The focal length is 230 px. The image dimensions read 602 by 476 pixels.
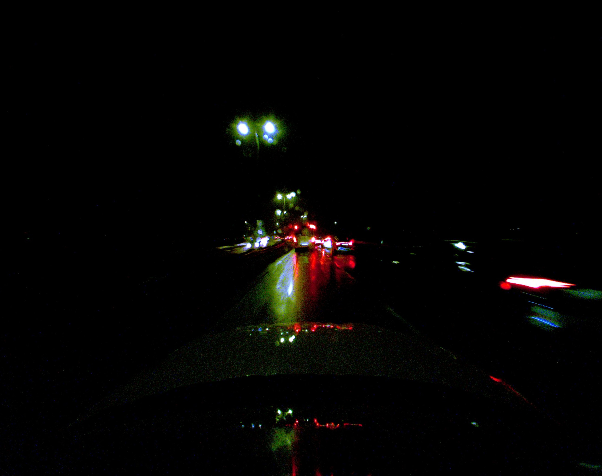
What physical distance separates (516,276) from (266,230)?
52.1ft

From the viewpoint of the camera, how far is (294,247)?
27145mm

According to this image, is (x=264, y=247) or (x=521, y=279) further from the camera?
(x=264, y=247)

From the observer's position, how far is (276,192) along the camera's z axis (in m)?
17.6

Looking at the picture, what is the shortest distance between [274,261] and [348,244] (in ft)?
27.9

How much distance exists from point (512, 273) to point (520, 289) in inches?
8.4

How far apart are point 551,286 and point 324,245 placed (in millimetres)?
31080

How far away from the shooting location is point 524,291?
302 centimetres

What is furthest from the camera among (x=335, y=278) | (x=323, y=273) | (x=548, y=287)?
(x=323, y=273)

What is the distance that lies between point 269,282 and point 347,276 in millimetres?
3093

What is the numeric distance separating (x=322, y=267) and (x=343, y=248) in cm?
926

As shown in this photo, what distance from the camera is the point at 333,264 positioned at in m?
12.8

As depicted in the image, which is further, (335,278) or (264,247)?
(264,247)

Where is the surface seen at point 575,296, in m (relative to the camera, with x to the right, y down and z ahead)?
(3.43, 0.75, 2.86)

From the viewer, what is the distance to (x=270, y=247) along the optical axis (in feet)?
67.9

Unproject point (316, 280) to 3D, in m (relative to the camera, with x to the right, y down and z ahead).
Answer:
(0.40, 1.57, 8.23)

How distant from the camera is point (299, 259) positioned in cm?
2704

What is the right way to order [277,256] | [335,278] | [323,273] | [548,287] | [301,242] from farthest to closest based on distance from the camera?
[301,242]
[277,256]
[323,273]
[335,278]
[548,287]

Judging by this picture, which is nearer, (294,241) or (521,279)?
(521,279)

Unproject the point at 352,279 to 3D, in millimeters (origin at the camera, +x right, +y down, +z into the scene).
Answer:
(1722, 1560, 8246)

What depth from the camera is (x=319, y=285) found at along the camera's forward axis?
24.1ft

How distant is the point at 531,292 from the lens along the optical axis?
2.95 m

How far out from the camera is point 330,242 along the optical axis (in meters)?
34.0
